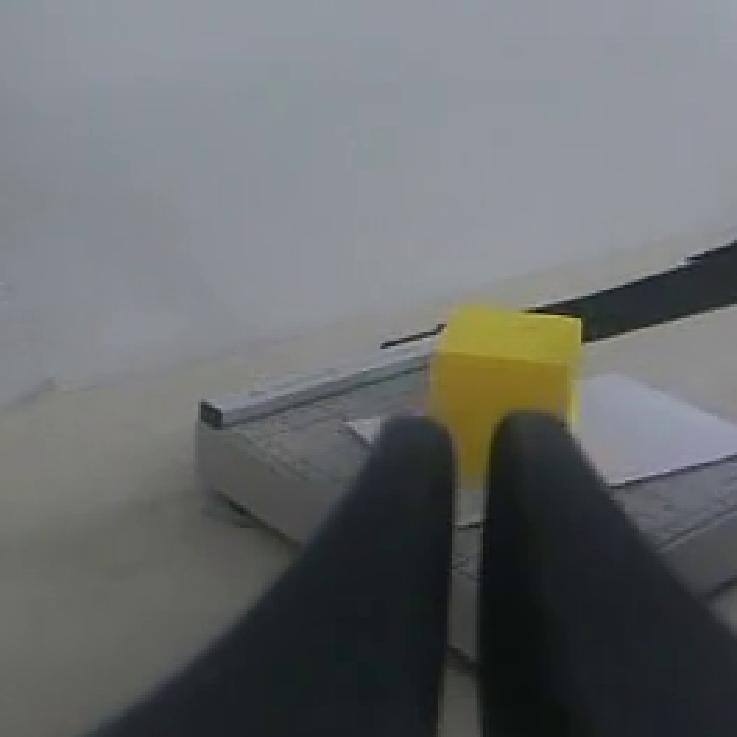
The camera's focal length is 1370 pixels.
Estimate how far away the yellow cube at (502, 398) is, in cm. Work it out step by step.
Real size ≈ 6.3 cm
Opposite edges: (430, 389), (574, 408)
Size in the image = √((574 − 430)² + (408 − 389)²) = 145 px
Depth = focal length × real size / size in the image = 1370 × 6.3 / 145 = 59.5 cm
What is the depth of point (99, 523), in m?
0.631
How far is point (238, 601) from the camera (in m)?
0.573
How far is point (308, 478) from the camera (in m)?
0.603
